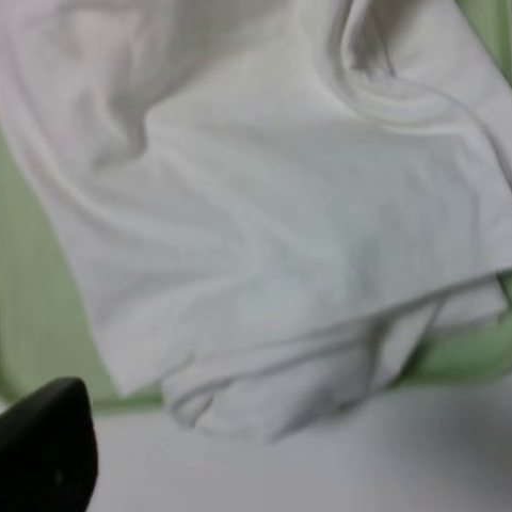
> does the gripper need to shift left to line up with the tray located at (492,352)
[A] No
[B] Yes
[A]
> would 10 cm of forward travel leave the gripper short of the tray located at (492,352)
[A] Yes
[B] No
[A]
